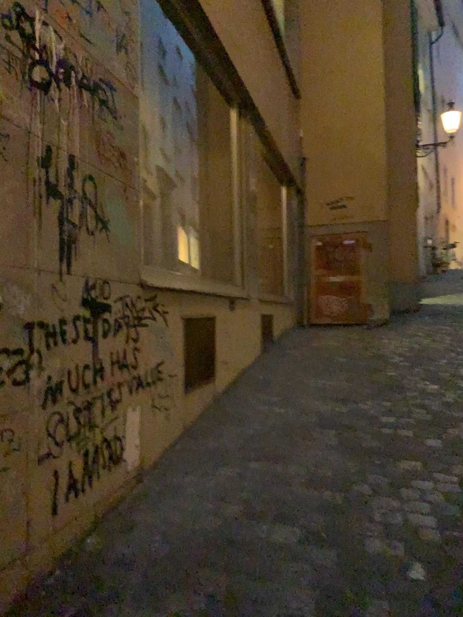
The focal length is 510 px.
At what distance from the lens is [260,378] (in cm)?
393

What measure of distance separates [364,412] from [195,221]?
180cm

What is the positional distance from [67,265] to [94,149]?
0.47 meters

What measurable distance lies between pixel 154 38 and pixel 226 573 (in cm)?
280

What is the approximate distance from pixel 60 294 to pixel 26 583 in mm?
845

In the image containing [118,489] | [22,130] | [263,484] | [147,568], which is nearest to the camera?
[22,130]

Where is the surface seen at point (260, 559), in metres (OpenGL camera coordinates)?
(0.09, -0.81, -1.62)

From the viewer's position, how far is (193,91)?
3.76m

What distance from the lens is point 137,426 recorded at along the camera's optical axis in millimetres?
2148

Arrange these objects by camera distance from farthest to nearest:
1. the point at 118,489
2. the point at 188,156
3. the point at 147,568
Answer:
1. the point at 188,156
2. the point at 118,489
3. the point at 147,568

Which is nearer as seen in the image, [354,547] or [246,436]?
[354,547]

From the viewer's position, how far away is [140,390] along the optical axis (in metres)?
2.18

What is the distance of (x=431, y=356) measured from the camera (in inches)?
174

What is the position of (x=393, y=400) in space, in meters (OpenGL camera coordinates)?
(1.02, -0.62, -3.23)

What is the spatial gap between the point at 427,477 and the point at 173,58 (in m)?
2.87

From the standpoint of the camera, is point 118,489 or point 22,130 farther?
point 118,489

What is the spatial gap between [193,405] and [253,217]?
2.06m

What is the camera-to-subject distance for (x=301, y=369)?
4.16 meters

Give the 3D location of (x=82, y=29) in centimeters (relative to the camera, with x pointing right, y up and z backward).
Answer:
(-52, 95, -179)

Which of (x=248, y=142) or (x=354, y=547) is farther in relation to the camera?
(x=248, y=142)

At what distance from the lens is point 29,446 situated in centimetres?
147

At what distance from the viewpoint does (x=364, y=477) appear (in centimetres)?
216

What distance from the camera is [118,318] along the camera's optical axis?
79.4 inches
